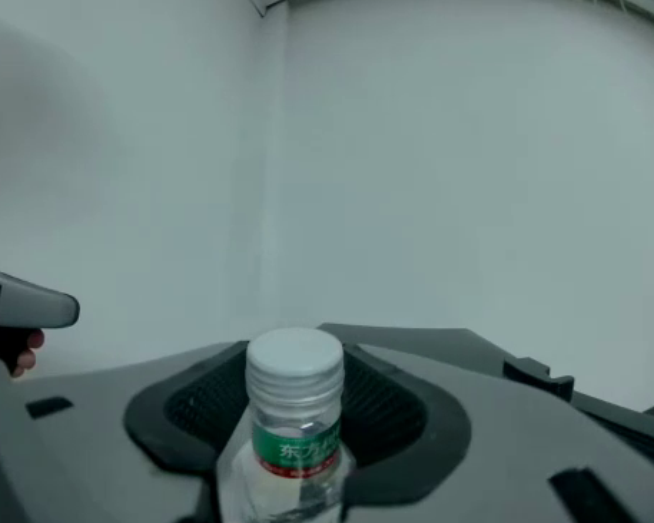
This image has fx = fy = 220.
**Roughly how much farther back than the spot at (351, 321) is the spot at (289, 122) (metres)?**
~0.106 m

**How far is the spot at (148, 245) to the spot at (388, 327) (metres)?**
~0.641 m

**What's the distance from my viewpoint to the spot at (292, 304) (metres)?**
~0.652 m

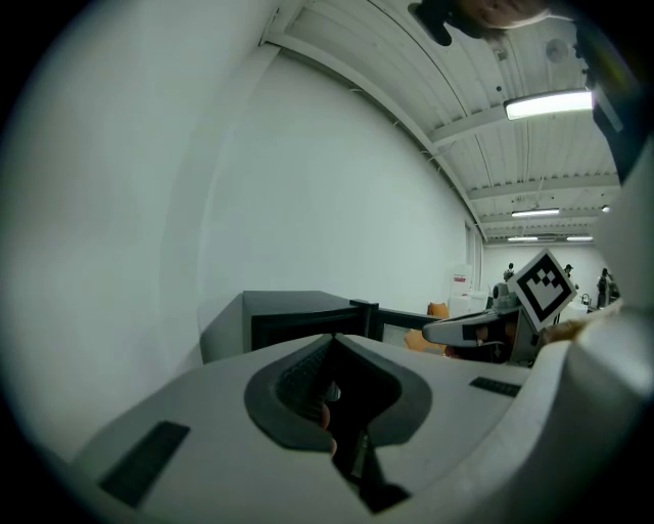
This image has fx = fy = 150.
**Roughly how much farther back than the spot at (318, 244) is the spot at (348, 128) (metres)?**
~0.123 m

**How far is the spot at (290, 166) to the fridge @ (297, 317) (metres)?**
~0.713 m

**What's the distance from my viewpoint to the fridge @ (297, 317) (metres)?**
~0.367 m

